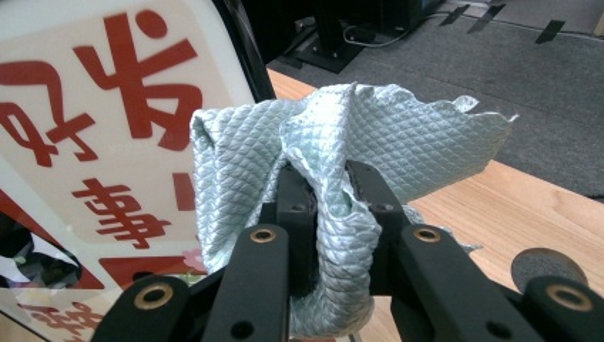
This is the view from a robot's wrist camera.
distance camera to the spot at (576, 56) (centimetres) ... 110.2
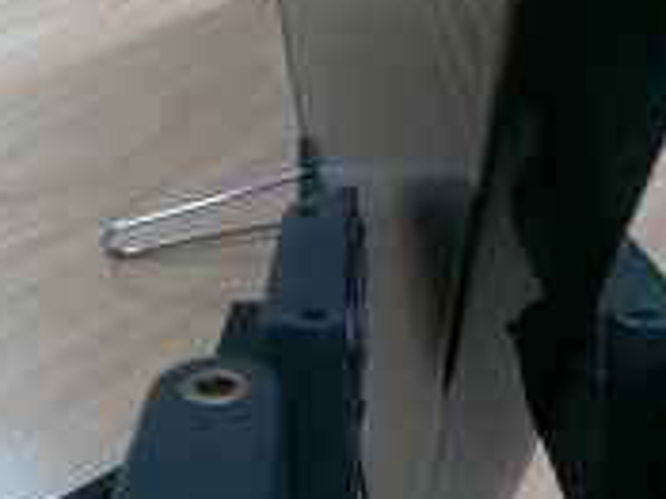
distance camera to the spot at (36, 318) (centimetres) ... 25.1
